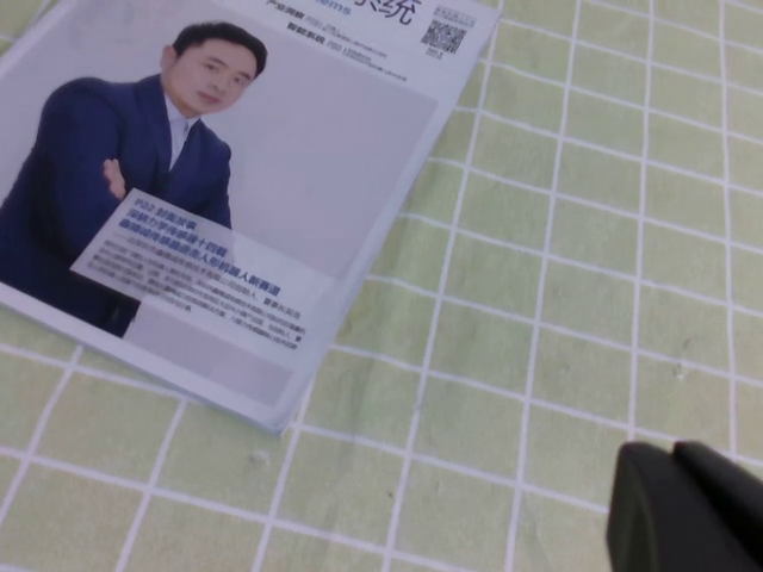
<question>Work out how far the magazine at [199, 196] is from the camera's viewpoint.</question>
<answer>around 342 millimetres</answer>
